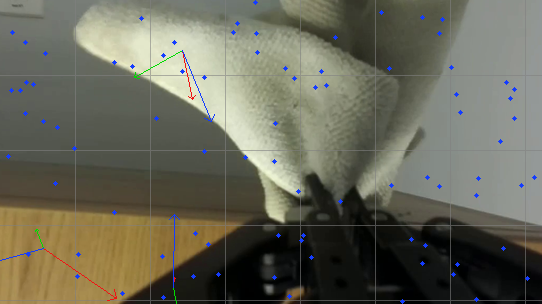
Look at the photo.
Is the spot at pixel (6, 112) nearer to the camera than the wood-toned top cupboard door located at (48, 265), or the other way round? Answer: Checking the wood-toned top cupboard door located at (48, 265) against the spot at pixel (6, 112), the one with less depth is the wood-toned top cupboard door located at (48, 265).
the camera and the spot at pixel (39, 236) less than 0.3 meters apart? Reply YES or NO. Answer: YES
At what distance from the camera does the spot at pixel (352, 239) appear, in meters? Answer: The range from the camera to the spot at pixel (352, 239) is 0.134 meters.
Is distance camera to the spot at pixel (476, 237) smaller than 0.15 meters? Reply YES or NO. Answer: YES
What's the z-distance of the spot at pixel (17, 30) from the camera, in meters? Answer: The spot at pixel (17, 30) is at a depth of 0.525 meters.
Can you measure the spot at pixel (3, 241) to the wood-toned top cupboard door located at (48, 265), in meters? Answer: The distance separating the spot at pixel (3, 241) and the wood-toned top cupboard door located at (48, 265) is roughly 0.024 meters.
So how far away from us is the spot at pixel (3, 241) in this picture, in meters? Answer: The z-distance from the camera to the spot at pixel (3, 241) is 0.175 meters.
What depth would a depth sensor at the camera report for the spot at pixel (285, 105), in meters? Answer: The spot at pixel (285, 105) appears at a camera distance of 0.154 meters.
